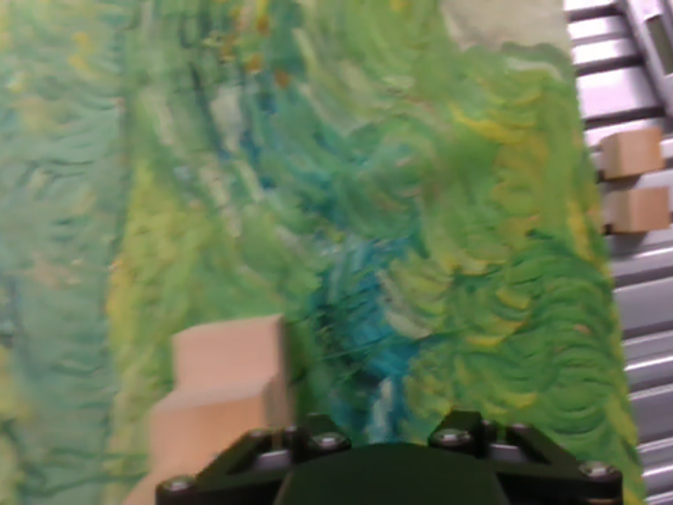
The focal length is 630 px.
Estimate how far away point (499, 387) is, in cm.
46.2
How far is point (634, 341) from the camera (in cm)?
47.4
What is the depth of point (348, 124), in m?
0.45
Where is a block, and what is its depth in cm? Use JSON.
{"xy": [631, 147], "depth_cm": 44.5}
